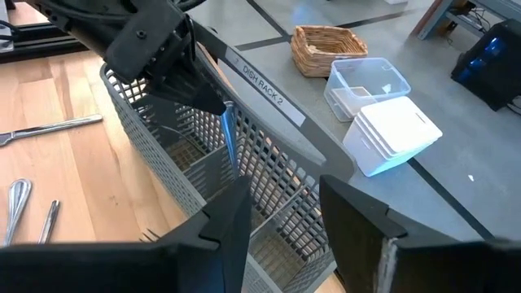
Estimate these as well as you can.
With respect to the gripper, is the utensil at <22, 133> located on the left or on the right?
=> Left.
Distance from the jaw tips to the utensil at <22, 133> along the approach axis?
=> About 0.26 metres.
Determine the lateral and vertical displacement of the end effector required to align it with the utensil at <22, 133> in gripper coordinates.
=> Left by 0.35 metres and down by 0.06 metres.
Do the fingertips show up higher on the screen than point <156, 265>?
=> Yes.
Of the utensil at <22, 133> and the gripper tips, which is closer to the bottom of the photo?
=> The gripper tips.
